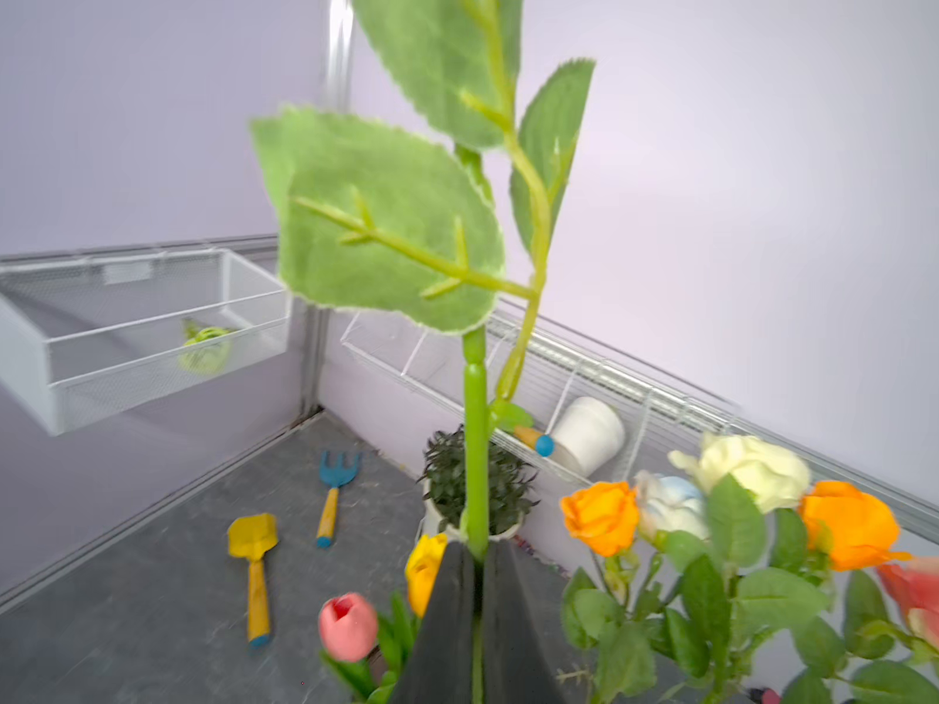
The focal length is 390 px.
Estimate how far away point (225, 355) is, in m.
0.526
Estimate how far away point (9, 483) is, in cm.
48.4
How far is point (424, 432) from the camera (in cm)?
80.0
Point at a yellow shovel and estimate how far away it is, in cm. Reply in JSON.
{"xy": [252, 534], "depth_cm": 64.5}
